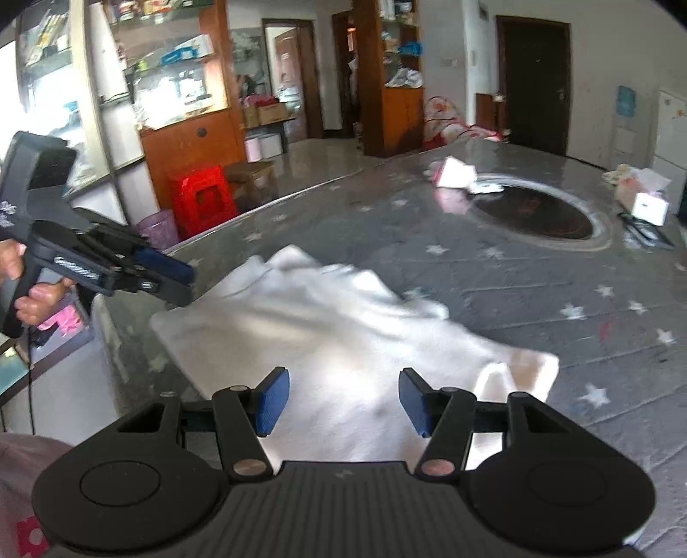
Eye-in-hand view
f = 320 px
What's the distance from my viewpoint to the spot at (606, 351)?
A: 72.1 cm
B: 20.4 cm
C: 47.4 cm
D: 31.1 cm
B: 20.4 cm
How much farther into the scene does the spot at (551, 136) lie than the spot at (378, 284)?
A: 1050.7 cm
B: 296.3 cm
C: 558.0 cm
B: 296.3 cm
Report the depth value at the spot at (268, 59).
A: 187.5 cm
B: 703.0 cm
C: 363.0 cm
C: 363.0 cm
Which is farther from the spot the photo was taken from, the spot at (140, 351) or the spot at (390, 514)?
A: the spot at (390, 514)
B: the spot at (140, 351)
B: the spot at (140, 351)
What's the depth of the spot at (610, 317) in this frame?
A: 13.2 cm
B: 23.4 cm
B: 23.4 cm
